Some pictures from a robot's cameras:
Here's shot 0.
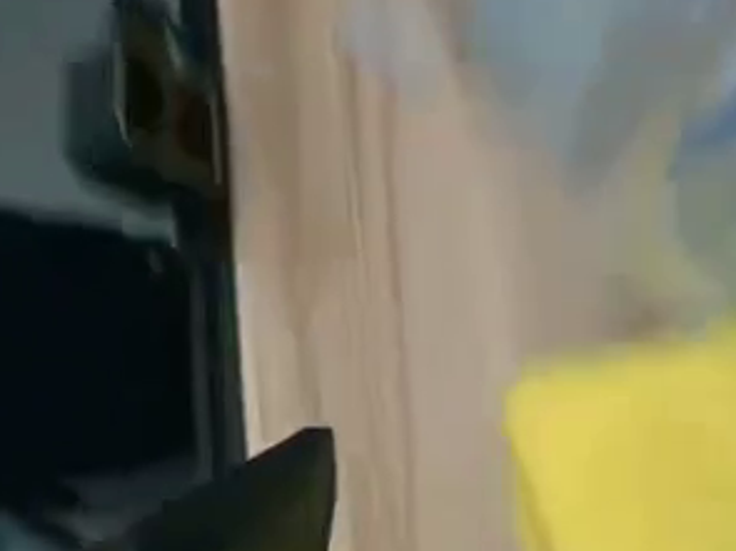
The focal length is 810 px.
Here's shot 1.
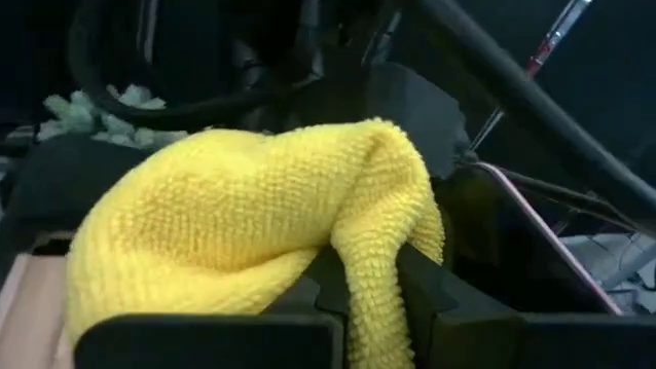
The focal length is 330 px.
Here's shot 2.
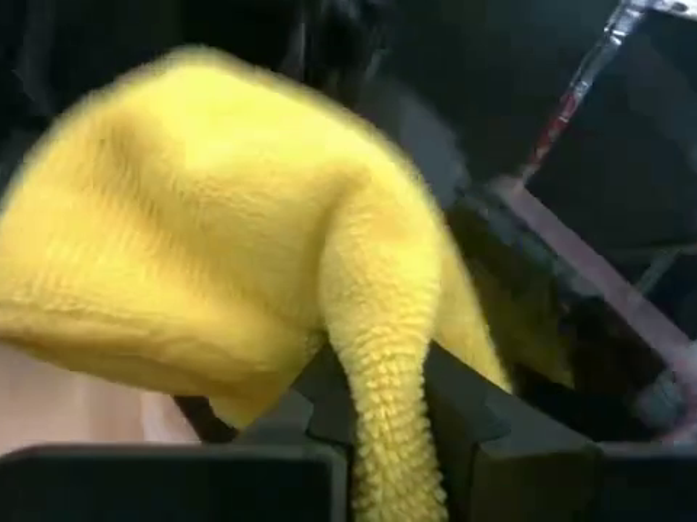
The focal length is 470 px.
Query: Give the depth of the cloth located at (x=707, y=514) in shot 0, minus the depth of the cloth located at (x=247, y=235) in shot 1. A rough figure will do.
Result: 4 inches.
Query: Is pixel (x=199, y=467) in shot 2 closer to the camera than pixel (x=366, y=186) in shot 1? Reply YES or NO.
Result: YES.
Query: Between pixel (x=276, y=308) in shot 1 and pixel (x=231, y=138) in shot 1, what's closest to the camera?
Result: Pixel (x=276, y=308) in shot 1.
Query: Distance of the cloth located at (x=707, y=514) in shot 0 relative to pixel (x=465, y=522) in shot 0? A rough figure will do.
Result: Approx. 3 inches.
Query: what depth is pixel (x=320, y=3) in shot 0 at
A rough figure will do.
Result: Approx. 12 inches.
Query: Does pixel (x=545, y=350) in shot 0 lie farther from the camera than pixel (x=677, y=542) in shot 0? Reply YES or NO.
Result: YES.
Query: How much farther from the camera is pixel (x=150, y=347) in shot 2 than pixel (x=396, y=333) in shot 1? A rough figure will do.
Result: 1 inch.
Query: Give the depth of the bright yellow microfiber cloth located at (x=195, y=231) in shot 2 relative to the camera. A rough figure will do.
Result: Approx. 4 inches.
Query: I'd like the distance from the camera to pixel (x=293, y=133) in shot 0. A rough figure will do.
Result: Approx. 12 inches.
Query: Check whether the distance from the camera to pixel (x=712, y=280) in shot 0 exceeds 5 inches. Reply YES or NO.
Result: YES.
